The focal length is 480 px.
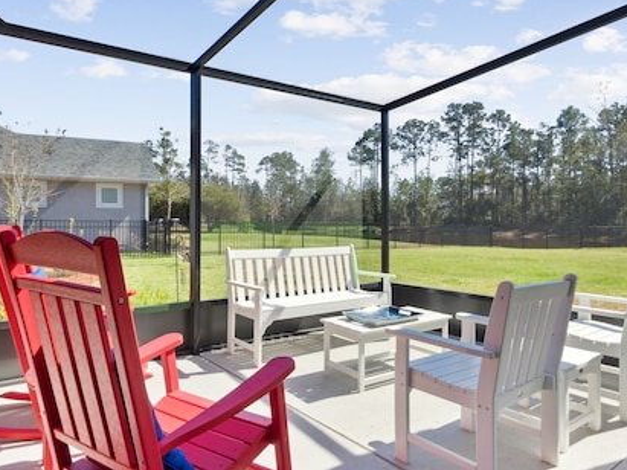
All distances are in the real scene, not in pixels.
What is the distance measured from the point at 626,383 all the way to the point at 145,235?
137 inches

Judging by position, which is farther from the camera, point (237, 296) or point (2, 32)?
point (237, 296)

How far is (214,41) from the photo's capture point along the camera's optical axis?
367 cm

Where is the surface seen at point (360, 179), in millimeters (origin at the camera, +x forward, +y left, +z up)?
(5435, -533, 641)

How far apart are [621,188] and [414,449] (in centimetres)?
331

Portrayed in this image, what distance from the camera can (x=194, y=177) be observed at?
418 centimetres

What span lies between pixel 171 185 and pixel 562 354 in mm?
3180

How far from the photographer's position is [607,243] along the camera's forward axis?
4516mm

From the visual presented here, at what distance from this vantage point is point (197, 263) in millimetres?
4217

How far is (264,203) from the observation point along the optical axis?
478cm

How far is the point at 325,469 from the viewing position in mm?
2323

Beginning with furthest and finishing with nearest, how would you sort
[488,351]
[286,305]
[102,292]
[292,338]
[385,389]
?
[292,338]
[286,305]
[385,389]
[488,351]
[102,292]

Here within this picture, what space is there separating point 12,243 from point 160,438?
0.74 metres

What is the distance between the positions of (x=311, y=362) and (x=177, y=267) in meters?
1.40

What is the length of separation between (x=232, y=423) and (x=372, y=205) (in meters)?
3.92

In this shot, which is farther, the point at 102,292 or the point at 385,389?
the point at 385,389

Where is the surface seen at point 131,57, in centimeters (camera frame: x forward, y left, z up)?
(367, 142, 139)

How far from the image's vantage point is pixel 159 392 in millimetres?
3230

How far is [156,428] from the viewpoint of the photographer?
1.34 meters

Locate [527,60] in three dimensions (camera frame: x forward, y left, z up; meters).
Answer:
(4.03, -1.82, 1.49)

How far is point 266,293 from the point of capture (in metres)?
4.47

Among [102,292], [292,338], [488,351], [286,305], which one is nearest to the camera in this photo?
[102,292]
